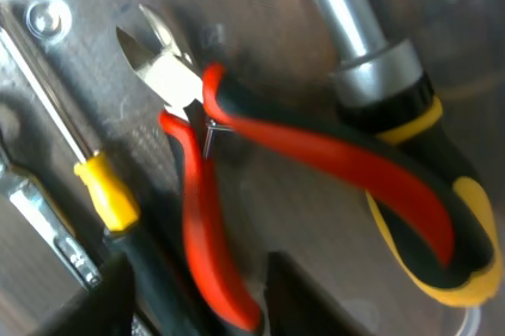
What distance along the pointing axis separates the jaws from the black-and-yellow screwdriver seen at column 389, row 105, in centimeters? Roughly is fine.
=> Approximately 3 cm.
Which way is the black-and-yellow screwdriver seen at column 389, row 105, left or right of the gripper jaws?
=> It's right for the black-and-yellow screwdriver seen at column 389, row 105.
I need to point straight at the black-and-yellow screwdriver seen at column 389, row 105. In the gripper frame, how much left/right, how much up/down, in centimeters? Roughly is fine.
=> Move 5 cm to the right and 4 cm up.
